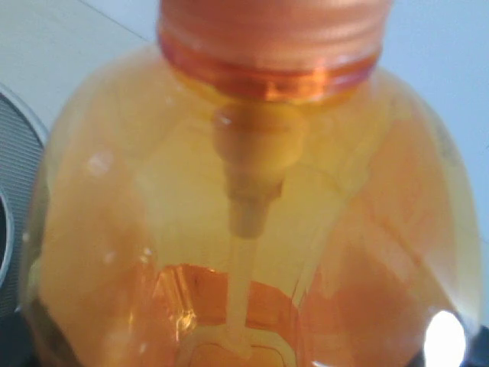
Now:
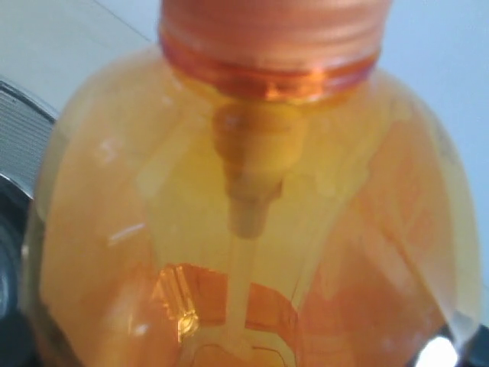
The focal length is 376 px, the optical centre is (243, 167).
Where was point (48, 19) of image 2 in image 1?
out of view
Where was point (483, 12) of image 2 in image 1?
out of view
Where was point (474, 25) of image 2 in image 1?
out of view
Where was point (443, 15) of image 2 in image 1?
out of view
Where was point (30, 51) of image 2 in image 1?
out of view
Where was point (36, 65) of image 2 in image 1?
out of view
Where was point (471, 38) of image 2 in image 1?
out of view
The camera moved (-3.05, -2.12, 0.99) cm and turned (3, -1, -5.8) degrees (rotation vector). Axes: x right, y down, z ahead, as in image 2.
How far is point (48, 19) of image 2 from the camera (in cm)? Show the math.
In image 1: out of view, so can't triangulate
Estimated depth ≈ 38.6 cm
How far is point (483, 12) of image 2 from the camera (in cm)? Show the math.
In image 1: out of view, so can't triangulate
Estimated depth ≈ 30.1 cm
